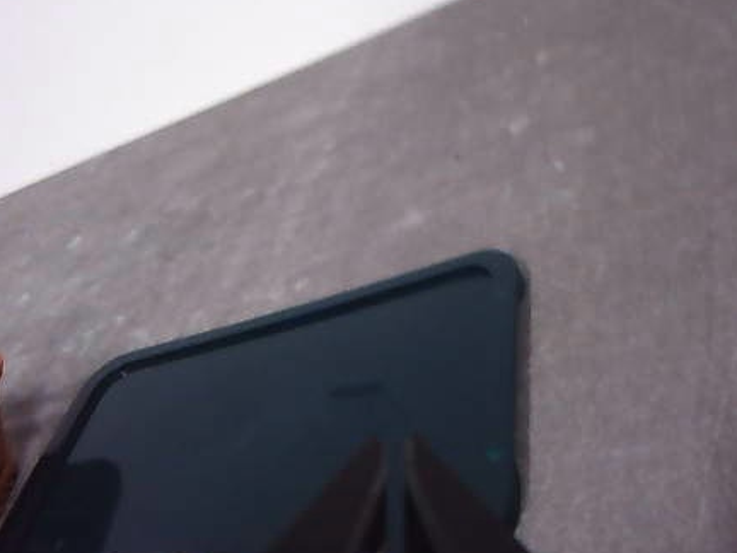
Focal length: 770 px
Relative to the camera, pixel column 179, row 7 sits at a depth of 74 centimeters.
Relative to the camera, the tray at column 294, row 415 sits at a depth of 35 centimeters.
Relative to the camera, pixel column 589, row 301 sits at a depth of 32 centimeters.
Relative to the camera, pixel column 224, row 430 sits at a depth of 36 centimeters.
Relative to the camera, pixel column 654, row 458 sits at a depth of 25 centimeters.
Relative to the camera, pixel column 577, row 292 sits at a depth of 33 centimeters.
